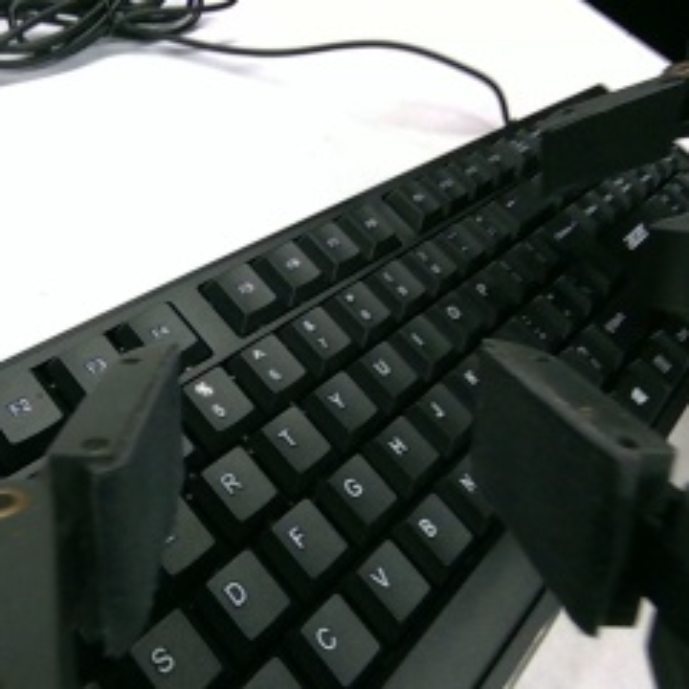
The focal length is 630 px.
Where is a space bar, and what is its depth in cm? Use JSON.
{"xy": [455, 653], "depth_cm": 13.6}
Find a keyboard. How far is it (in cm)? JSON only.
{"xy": [348, 578], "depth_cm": 13.7}
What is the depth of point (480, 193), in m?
0.242
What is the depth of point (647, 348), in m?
0.220
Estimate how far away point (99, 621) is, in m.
0.071
